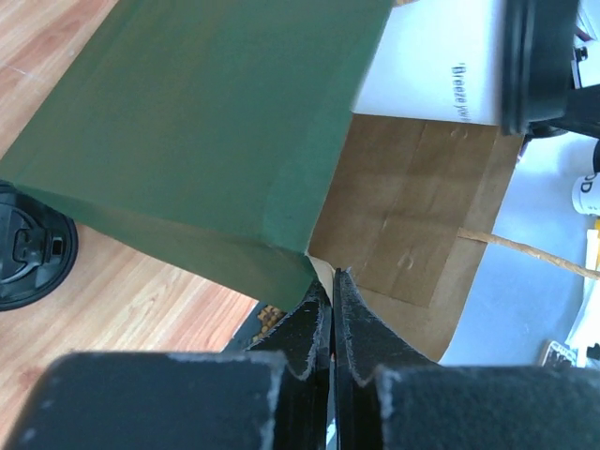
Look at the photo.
Prompt: How far is it from the black lid seen at (3, 246) over to the surface at (377, 250)? No need to be exact.
Response: In the real scene, the black lid seen at (3, 246) and the surface at (377, 250) are separated by 27 centimetres, point to point.

Prompt: How far is it from the surface at (319, 76) over to the surface at (123, 102)? No need to be exact.
Response: In the real scene, the surface at (319, 76) and the surface at (123, 102) are separated by 12 centimetres, point to point.

Prompt: How far is it from the surface at (405, 260) over to the surface at (304, 233)? No need to be exact.
Response: In the real scene, the surface at (405, 260) and the surface at (304, 233) are separated by 9 centimetres, point to point.

Prompt: How far is it from the surface at (227, 228) over to the surface at (67, 33)? No need to be exact.
Response: In the real scene, the surface at (227, 228) and the surface at (67, 33) are separated by 29 centimetres, point to point.

Prompt: Does the surface at (405, 260) fall at a range of less than 45 centimetres from the camera? Answer yes or no.
Response: Yes

Prompt: camera to the black lid seen at (3, 246) distance pls
No need to be exact.
Response: From the look of it, the black lid seen at (3, 246) is 31 centimetres from the camera.

